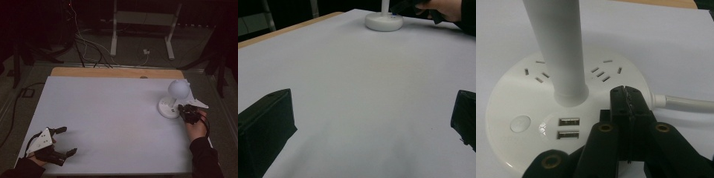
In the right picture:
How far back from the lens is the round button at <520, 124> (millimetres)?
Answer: 107
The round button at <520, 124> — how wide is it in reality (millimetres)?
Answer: 13
